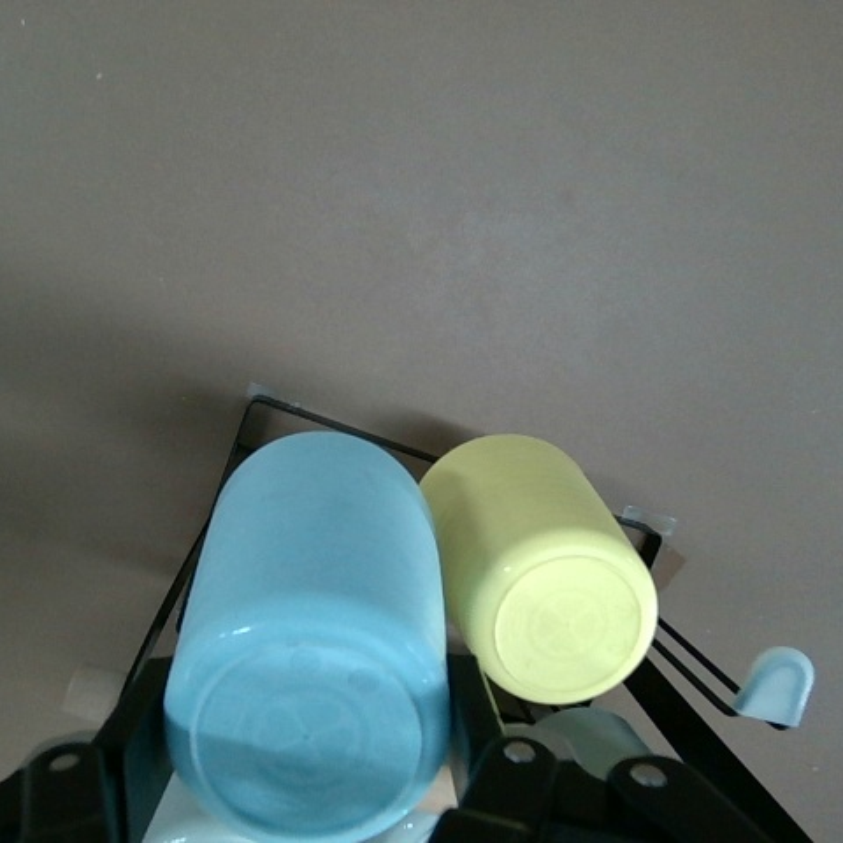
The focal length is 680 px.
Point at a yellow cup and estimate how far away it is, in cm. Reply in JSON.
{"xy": [548, 587], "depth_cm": 19.6}
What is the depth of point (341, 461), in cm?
18.7
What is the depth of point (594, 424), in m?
0.359
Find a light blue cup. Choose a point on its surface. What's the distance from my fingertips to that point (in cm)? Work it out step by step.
Where the fingertips would meet: at (314, 686), depth ≈ 16.4 cm
Light blue cup: at (306, 698), depth ≈ 12.6 cm
Ahead = object depth − fingertip depth = 12.6 − 16.4 = -3.8 cm
Right of the fingertips ≈ 0.1 cm
Down from the fingertips ≈ -1.2 cm
Straight-line distance = √(ahead² + right² + down²) = √((-3.8)² + 0.1² + (-1.2)²) = 4.0 cm
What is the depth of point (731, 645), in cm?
39.0
